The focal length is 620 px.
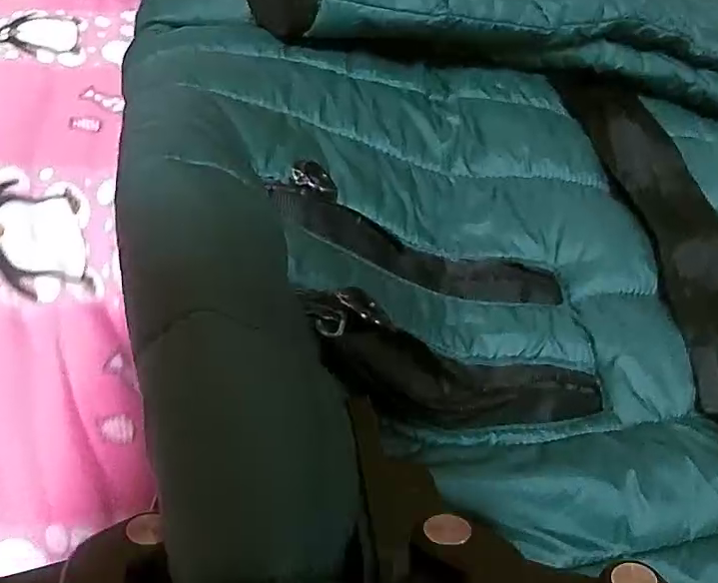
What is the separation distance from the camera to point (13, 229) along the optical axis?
188 millimetres

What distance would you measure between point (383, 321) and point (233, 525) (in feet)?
0.254

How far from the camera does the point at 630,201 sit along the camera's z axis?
21.5 cm

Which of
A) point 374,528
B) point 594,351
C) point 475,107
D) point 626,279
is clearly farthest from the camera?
point 475,107

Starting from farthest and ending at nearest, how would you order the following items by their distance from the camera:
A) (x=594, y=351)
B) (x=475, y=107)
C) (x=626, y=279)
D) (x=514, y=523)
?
(x=475, y=107), (x=626, y=279), (x=594, y=351), (x=514, y=523)

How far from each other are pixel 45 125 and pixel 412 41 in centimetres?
15.1

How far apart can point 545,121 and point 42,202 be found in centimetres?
19.3

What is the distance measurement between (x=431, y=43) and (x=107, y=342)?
0.162 metres

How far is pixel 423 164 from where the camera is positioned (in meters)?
0.192

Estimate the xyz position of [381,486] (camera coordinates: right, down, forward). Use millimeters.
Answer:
(4, 30, 91)

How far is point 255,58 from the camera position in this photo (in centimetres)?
20.0

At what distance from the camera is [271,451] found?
0.085 m

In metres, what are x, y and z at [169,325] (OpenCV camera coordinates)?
(-0.031, 0.006, 0.097)

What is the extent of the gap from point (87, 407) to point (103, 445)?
0.041 feet

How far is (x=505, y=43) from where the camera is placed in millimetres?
233

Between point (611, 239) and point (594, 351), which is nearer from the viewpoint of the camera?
point (594, 351)

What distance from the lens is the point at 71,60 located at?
24.9 cm

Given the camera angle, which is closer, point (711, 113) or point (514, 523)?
point (514, 523)

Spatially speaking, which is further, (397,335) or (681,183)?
(681,183)

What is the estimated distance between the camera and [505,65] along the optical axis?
0.244 metres

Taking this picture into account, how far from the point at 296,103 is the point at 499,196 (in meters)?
0.072

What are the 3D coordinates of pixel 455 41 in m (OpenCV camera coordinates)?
(0.040, -0.098, 0.227)

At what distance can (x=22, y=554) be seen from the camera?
14.7 centimetres
